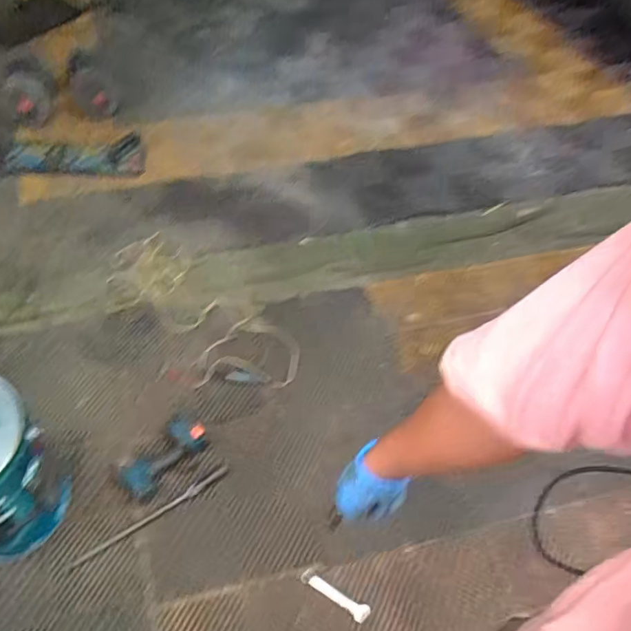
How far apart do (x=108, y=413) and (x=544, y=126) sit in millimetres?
2199

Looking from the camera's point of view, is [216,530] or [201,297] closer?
[216,530]

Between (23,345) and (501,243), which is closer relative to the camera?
(23,345)

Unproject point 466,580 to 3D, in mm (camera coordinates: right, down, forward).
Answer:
(345, 629, 1254)

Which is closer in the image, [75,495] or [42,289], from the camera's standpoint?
[75,495]

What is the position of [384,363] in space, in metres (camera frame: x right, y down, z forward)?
(0.192, 0.149, 1.600)

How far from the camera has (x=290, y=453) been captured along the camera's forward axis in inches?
55.35

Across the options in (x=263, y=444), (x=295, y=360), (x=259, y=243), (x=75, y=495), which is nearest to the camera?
(x=75, y=495)

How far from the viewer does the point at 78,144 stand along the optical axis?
2087 mm

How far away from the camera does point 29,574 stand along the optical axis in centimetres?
108.6

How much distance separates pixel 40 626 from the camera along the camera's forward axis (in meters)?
1.052

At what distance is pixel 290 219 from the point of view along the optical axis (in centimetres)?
194.4

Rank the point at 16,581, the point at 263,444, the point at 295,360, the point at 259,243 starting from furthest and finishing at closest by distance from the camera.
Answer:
the point at 259,243
the point at 295,360
the point at 263,444
the point at 16,581

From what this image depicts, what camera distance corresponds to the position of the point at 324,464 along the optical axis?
1.420m

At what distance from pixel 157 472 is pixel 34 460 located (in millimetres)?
318

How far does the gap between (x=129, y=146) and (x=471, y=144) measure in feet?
4.509

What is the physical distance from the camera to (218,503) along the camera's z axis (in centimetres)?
128.7

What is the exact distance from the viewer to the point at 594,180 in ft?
7.513

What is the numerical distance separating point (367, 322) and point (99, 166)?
1.187 m

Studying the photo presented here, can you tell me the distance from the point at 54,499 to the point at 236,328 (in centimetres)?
70.0

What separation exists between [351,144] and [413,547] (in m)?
1.751

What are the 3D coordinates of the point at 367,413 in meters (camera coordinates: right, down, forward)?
(0.133, 0.281, 1.500)

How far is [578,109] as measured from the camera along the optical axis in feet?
8.579
